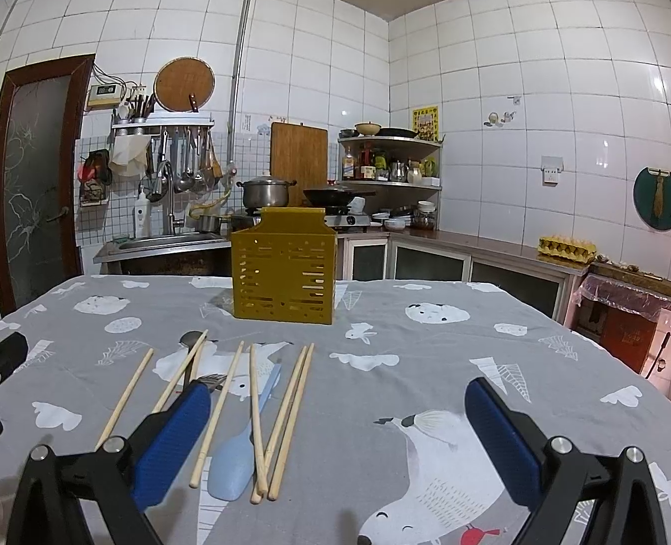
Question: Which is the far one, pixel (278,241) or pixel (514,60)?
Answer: pixel (514,60)

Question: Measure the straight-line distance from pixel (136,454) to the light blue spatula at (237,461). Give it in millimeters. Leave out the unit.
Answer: 154

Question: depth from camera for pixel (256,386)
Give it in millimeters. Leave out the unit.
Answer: 279

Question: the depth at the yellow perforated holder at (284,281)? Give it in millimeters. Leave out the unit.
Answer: 439

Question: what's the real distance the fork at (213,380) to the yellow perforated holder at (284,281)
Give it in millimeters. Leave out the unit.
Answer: 190

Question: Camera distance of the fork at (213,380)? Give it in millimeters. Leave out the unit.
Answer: 284

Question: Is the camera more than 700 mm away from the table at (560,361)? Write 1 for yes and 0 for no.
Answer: 0

